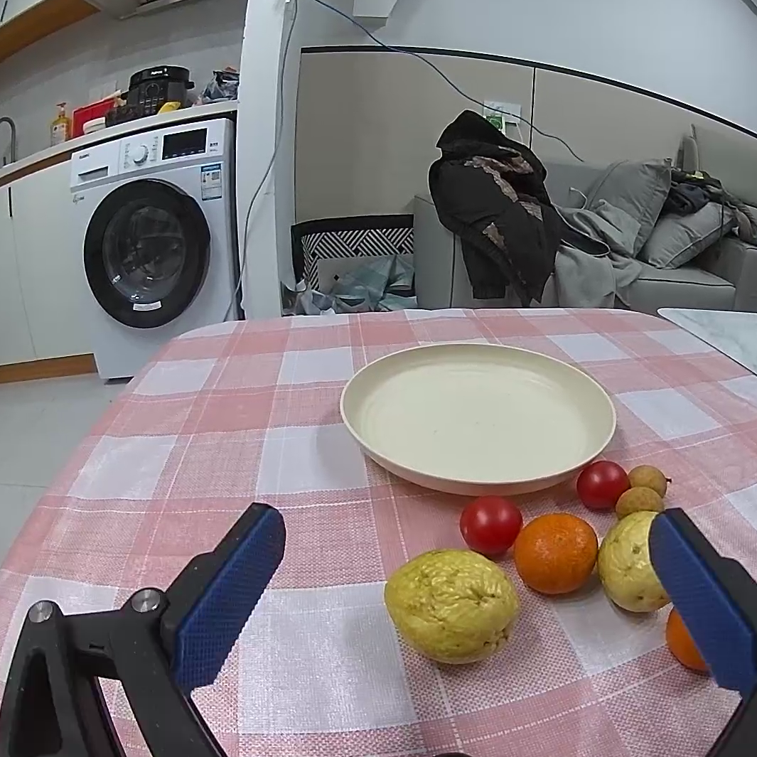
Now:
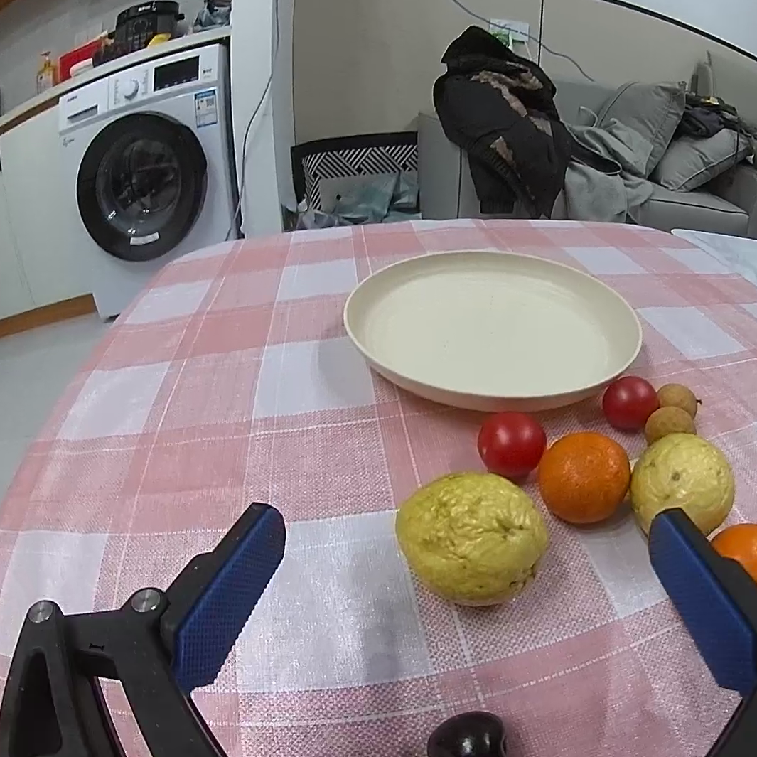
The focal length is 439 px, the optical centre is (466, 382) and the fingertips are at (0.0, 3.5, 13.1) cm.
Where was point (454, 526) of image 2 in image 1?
[434, 593]
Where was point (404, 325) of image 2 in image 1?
[396, 416]
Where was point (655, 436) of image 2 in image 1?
[624, 514]
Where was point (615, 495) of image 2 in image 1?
[583, 569]
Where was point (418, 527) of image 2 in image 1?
[403, 595]
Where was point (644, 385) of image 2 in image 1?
[615, 468]
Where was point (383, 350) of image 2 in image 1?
[376, 438]
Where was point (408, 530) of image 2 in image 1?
[395, 597]
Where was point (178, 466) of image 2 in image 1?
[186, 533]
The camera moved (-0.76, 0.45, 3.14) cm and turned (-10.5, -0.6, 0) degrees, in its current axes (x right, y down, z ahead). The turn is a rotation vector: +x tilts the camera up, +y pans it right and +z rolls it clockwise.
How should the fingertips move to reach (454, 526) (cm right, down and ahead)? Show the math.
In image 1: (434, 593)
Lens distortion: too large to triangulate
Depth by eye ≈ 17.4 cm
Right of the camera ≈ -0.5 cm
Down from the camera ≈ 5.9 cm
From the fingertips = (right, down, depth) − fingertips = (-0.5, 5.9, 17.4) − (0.0, 3.5, 13.1) = (-0.5, 2.4, 4.3) cm
Between the fingers? no
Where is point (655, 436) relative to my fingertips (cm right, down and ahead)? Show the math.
In image 1: (624, 514)
Lens distortion: large, but it mostly cancels out here
With the camera's turn undone = (624, 514) rotated by (10.5, 0.6, 0) degrees = (623, 430)
Disparity in x = 623 − 655 = -32 px
Pixels from centre = 623 − 466 = 157 px
Depth = (focal length × move right − pixels from centre × move ahead) / disparity = (439 × (-0.76) − 157 × 3.14) / (-32) = (-333.64 − 492.98) / (-32) = -826.62 / (-32) = 25.8 cm
Right of the camera ≈ 12.0 cm
Down from the camera ≈ 3.4 cm
From the fingertips = (right, down, depth) − fingertips = (12.0, 3.4, 25.8) − (0.0, 3.5, 13.1) = (12.0, -0.1, 12.7) cm
Between the fingers? no
